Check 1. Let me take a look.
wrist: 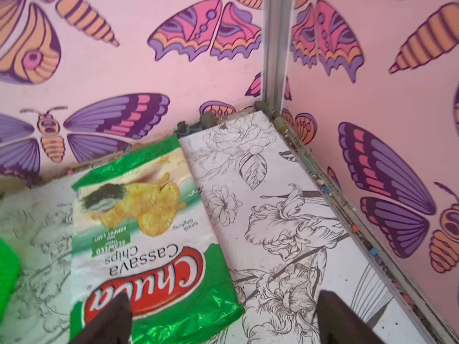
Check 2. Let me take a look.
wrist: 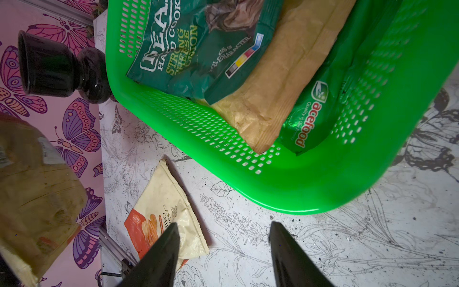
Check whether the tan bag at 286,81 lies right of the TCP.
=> Yes
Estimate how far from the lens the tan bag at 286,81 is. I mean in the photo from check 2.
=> About 6.0 inches
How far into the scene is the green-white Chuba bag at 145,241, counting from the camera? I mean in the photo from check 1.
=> About 12.7 inches
